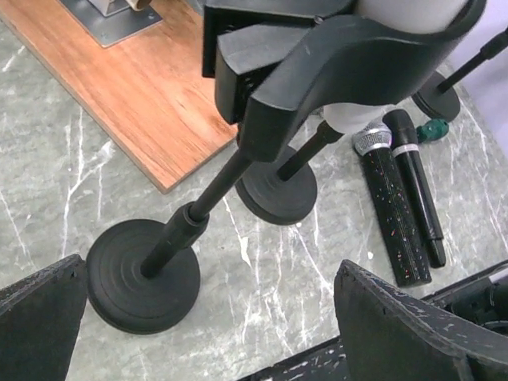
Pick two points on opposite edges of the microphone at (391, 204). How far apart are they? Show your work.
True size ≈ 4.1 cm
Endpoints: (375, 209), (406, 201)
Size in the image = √((406 − 375)² + (209 − 201)²) = 32 px
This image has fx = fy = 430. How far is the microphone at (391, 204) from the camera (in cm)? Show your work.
Distance from the camera = focal length × true size ÷ size in the image = 430 × 4.1 ÷ 32 = 55.1 cm
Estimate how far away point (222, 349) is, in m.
0.418
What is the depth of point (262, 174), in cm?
50.5
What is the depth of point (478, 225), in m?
0.666
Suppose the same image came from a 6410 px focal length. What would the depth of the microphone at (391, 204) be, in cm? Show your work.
Distance from the camera = focal length × true size ÷ size in the image = 6410 × 4.1 ÷ 32 = 821.3 cm
